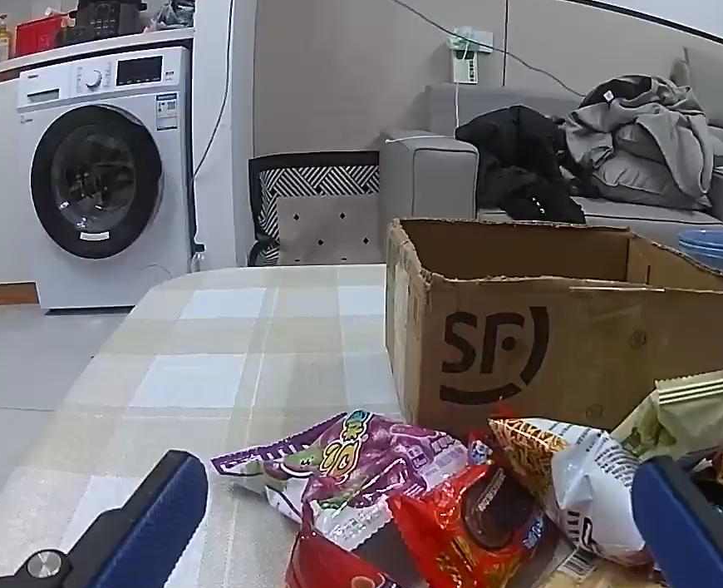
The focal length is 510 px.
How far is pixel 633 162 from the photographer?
197.9 cm

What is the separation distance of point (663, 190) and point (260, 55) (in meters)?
1.98

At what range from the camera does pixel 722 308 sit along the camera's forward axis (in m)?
0.28

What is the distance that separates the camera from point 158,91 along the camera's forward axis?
1744mm

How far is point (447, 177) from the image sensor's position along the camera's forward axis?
1.72m

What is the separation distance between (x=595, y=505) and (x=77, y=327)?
217.5cm

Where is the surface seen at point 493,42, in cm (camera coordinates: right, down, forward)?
(63.2, -128.1, 230.2)

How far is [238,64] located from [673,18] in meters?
2.42

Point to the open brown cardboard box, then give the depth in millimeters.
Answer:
[558,334], 285 millimeters

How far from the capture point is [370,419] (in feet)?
1.00

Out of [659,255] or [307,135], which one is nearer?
[659,255]

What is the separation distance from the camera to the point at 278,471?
0.28 metres

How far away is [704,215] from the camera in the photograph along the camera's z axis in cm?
190.0

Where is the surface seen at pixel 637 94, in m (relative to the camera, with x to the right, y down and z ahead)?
(1.237, -0.935, 1.970)

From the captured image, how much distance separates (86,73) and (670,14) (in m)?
3.00

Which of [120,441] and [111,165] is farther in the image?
[111,165]

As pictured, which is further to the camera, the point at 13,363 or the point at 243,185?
the point at 243,185

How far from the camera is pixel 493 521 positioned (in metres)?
0.23
